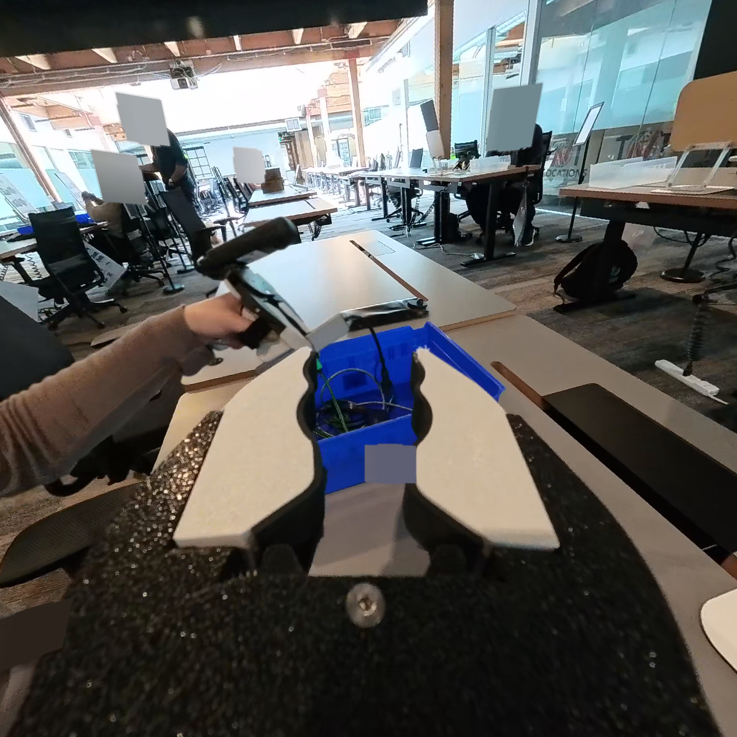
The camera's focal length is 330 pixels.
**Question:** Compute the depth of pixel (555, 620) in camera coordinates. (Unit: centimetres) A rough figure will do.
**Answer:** roughly 5 centimetres

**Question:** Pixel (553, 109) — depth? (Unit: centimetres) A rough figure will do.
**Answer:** roughly 449 centimetres

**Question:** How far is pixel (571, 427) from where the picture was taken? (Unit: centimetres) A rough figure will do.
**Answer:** roughly 47 centimetres

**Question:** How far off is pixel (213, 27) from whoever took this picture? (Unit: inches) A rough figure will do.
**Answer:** roughly 146 inches

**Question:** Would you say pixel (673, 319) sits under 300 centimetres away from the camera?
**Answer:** yes

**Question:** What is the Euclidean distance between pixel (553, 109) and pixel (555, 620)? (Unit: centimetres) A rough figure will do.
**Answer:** roughly 613 centimetres

